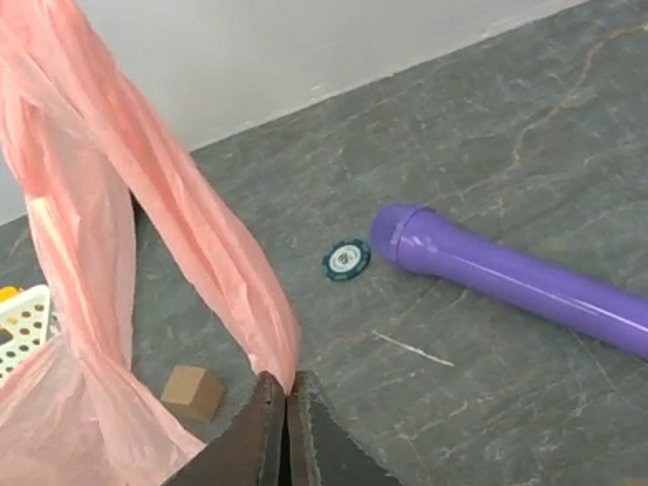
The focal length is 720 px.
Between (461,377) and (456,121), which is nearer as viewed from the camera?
(461,377)

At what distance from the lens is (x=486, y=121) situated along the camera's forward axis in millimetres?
602

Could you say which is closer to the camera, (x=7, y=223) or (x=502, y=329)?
(x=502, y=329)

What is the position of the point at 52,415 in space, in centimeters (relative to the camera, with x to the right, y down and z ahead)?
(-7.9, 5.0, 20.0)

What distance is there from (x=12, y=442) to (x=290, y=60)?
0.540 m

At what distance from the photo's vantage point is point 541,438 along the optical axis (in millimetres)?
413

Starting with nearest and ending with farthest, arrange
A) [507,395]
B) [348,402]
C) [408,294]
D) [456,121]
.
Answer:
[507,395] < [348,402] < [408,294] < [456,121]

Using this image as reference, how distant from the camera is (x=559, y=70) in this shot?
23.75 inches

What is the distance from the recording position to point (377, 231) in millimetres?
518

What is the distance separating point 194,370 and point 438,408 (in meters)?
0.182

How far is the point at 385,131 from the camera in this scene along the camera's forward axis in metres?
0.648

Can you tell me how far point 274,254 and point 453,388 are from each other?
0.213 metres

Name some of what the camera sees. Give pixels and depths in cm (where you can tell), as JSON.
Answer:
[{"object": "brown block", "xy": [193, 390], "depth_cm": 50.8}, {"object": "small green disc", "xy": [347, 259], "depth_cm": 56.4}, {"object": "bag", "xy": [93, 236]}, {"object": "purple cylinder", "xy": [541, 282], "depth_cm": 44.2}]

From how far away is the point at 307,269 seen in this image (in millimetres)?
579

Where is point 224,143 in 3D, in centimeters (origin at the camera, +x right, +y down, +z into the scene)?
(-10.3, -10.1, 74.4)

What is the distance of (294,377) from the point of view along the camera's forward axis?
13.5cm

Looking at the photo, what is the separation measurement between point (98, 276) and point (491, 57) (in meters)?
0.548

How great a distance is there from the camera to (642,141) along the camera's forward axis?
0.521m
